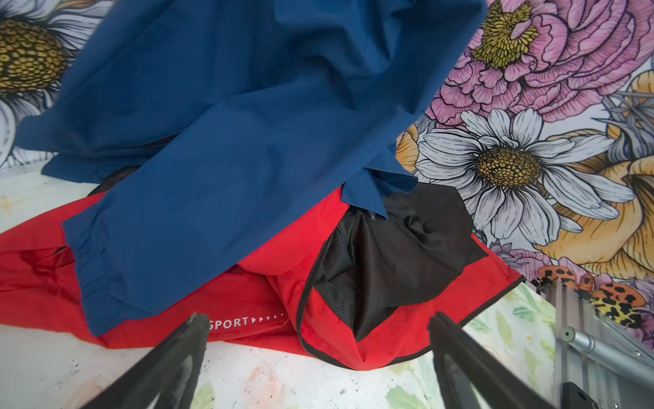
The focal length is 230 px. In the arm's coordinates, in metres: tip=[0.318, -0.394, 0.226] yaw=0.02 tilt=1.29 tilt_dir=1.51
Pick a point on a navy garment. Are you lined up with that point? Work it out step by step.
Navy garment: pixel (287, 87)
Going straight down, the gripper lands at: (265, 408)
Error right in the image ≈ -0.032 m (measured parallel to the ground, though from here the point appears right of the landing spot)
Error up in the image ≈ 0.185 m
Image right, in the arm's axes = (cos(yaw), sin(yaw)) = (cos(0.02), sin(0.02)) = (1.000, 0.020)
Image up, in the arm's axes = (-sin(yaw), cos(yaw)) = (-0.020, 1.000)
Move = error right · image right + error up · image up = -0.032 · (1.000, 0.020) + 0.185 · (-0.020, 1.000) = (-0.036, 0.184) m
Target = tip + move = (0.318, -0.394) + (-0.036, 0.184) = (0.282, -0.210) m
Length of the move = √((-0.036)² + 0.184²) = 0.187 m
Lined up (within 0.02 m)? 0.187 ≥ 0.02, so no
